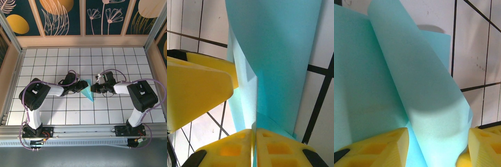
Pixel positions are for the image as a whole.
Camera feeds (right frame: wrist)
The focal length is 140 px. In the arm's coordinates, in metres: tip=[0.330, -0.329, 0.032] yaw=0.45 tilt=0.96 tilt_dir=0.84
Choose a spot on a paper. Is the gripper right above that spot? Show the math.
Paper: pixel (377, 69)
Where the gripper would land: (413, 125)
Offset right in the image ≈ -0.027 m
Offset up in the image ≈ 0.044 m
Image right, in the arm's axes = (cos(yaw), sin(yaw)) = (cos(0.45), sin(0.45)) = (0.900, 0.435)
Image up, in the arm's axes = (-sin(yaw), cos(yaw)) = (-0.435, 0.900)
Move = offset right × image right + offset up × image up = -0.027 × (0.900, 0.435) + 0.044 × (-0.435, 0.900) = (-0.043, 0.028) m
Target = tip + move = (0.330, -0.329) + (-0.043, 0.028) = (0.287, -0.301) m
Distance to move = √((-0.043)² + 0.028²) = 0.051 m
Lined up (within 0.02 m)? 0.051 ≥ 0.02, so no
